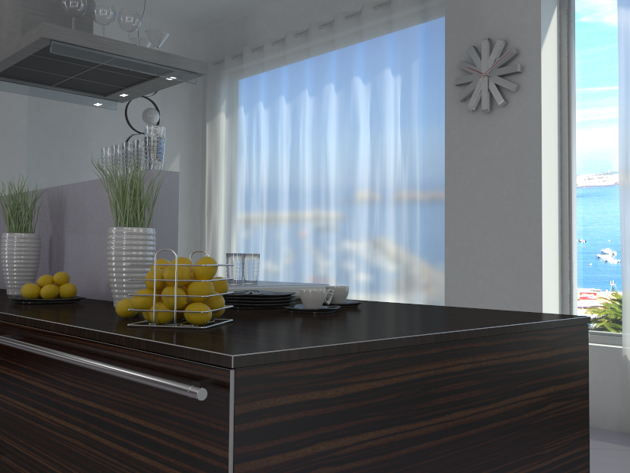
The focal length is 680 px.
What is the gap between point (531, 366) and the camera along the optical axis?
1.73 m

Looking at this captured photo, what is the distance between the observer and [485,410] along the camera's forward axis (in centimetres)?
159

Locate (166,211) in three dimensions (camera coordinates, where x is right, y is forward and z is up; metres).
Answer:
(-0.50, 2.25, 0.08)

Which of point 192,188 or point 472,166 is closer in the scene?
point 472,166

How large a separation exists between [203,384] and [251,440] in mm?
124

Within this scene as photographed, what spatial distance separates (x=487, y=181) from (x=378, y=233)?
1.11 metres

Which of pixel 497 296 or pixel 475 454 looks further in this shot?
pixel 497 296

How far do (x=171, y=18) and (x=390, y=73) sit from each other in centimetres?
282

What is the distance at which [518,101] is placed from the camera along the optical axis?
4448 mm

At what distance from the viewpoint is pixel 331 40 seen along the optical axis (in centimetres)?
592

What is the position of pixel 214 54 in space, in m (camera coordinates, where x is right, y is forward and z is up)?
(-1.09, 7.30, 1.97)

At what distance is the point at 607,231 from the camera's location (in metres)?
4.28

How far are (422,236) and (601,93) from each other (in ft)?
5.16

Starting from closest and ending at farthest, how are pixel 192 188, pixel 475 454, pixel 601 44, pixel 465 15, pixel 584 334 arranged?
pixel 475 454
pixel 584 334
pixel 601 44
pixel 465 15
pixel 192 188

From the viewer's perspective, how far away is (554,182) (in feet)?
14.5

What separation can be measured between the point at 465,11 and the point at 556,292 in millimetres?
2054

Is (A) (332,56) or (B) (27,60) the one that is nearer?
(B) (27,60)

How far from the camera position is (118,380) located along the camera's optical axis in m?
1.36

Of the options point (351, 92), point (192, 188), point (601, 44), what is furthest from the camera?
point (192, 188)

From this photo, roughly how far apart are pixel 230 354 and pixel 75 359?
18.7 inches

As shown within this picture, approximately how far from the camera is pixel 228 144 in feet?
22.6

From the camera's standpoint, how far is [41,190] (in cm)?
290

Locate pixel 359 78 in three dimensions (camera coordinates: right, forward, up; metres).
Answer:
(0.38, 5.63, 1.31)
